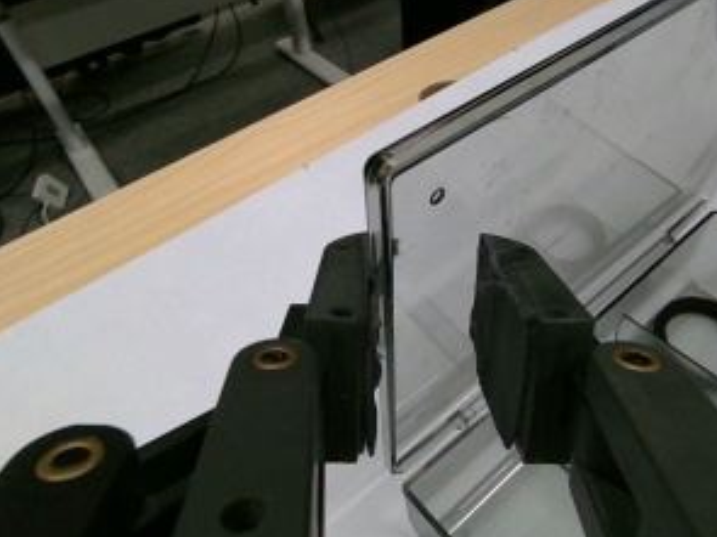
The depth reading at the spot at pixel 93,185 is 1.38 m.
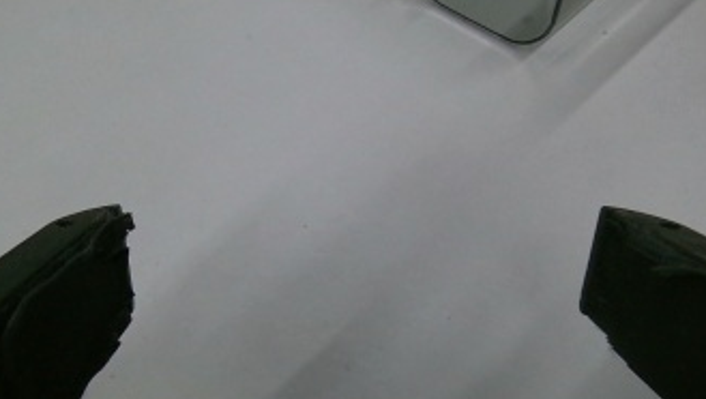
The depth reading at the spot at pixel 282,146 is 0.17 m.
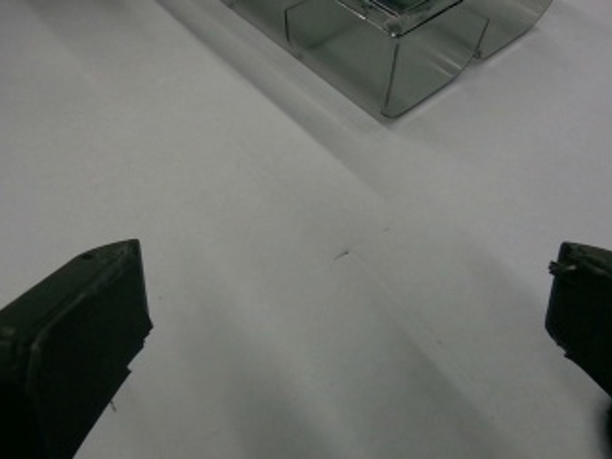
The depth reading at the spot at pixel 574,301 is 0.08 m.
